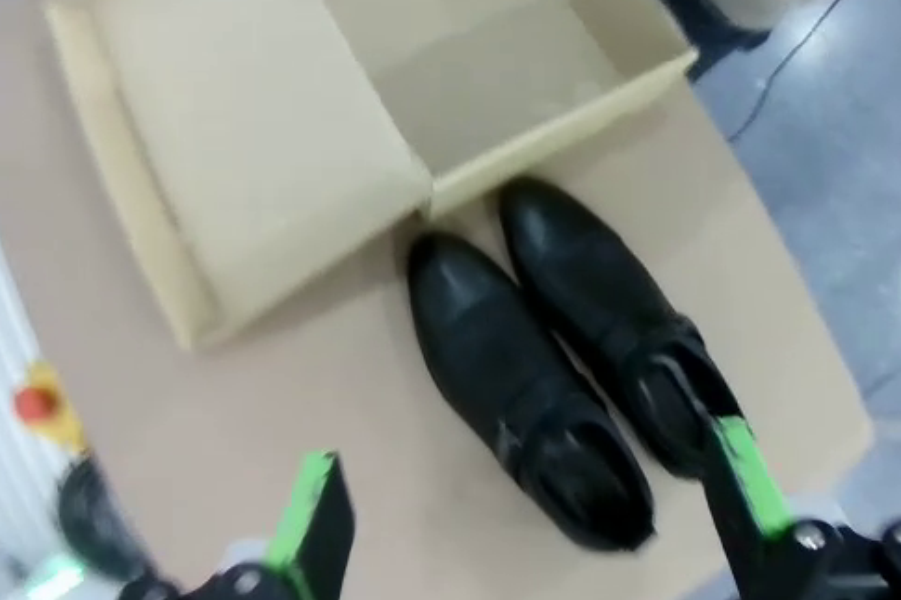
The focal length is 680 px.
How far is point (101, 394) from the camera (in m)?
0.45
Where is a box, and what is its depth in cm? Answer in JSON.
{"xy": [357, 6], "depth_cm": 53.9}
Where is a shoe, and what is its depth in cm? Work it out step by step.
Pixel: (498, 366)
Edges: (413, 248), (631, 549)
Apparent size = √((631 - 413)² + (549 - 248)²) = 372 px
True size ≈ 26.0 cm
Depth = focal length × true size / apparent size = 680 × 26.0 / 372 = 47.5 cm
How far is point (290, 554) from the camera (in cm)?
9.8
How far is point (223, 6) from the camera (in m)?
0.43
